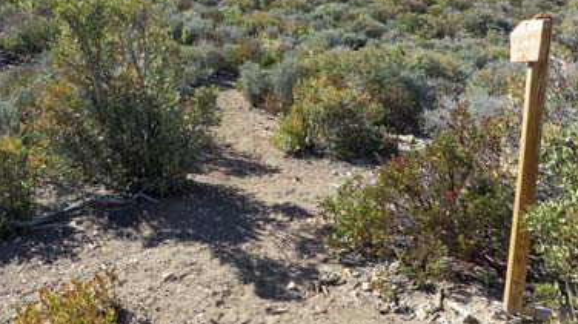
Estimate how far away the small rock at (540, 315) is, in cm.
327.7
